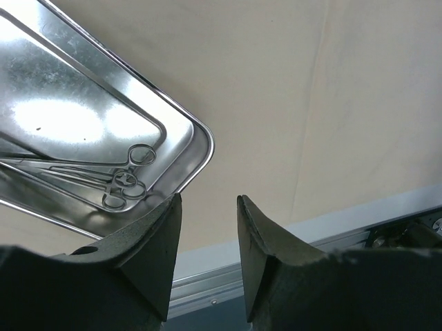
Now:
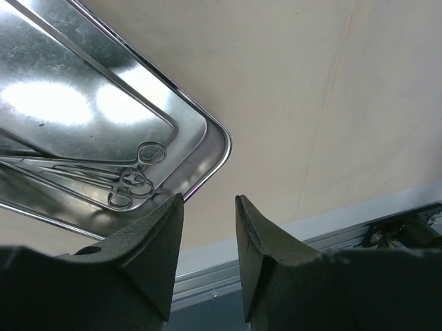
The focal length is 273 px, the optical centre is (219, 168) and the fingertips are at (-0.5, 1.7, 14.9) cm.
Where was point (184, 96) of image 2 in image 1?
[170, 100]
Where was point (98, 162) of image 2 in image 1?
[91, 164]
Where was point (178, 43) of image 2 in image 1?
[161, 51]
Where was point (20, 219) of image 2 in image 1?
[20, 218]
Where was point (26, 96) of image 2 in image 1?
[24, 103]
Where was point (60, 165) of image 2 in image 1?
[56, 167]
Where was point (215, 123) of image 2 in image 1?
[199, 125]
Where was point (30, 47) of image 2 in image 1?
[27, 58]
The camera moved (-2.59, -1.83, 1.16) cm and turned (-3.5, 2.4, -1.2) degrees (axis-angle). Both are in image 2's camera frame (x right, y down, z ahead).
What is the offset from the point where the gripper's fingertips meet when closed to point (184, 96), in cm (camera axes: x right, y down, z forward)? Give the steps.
Same point in image 1: (170, 100)
Lens distortion: small
Without the rotation = (170, 100) rotated by (3.5, -2.4, 1.2) degrees = (159, 80)
Disparity in x = 159 - 184 = -25 px
Pixels from centre = 159 - 219 = -60 px
Depth = (focal length · move right - pixels from centre · move ahead) / disparity = (273 · (-2.59) - (-60) · 1.16) / (-25) = (-707.07 - (-69.6)) / (-25) = -637.47 / (-25) = 25.5 cm
Right of the camera = (x - centre x) · depth / focal length = (184 - 219) · 25.5 / 273 = -3.3 cm
Down from the camera = (y - centre y) · depth / focal length = (96 - 168) · 25.5 / 273 = -6.7 cm
From the fingertips = (right, down, depth) - fingertips = (-3.3, -6.7, 25.5) - (-0.5, 1.7, 14.9) = (-2.8, -8.4, 10.6) cm
Between the fingers? no
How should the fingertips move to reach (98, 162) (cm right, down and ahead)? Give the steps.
Same point in image 1: (91, 164)
Lens distortion: small
Without the rotation = (91, 164) rotated by (3.5, -2.4, 1.2) degrees = (77, 144)
Disparity in x = 77 - 98 = -21 px
Pixels from centre = 77 - 219 = -142 px
Depth = (focal length · move right - pixels from centre · move ahead) / disparity = (273 · (-2.59) - (-142) · 1.16) / (-21) = (-707.07 - (-164.72)) / (-21) = -542.35 / (-21) = 25.8 cm
Right of the camera ≈ -11.6 cm
Down from the camera ≈ -0.6 cm
From the fingertips = (right, down, depth) - fingertips = (-11.6, -0.6, 25.8) - (-0.5, 1.7, 14.9) = (-11.1, -2.3, 10.9) cm
Between the fingers? no
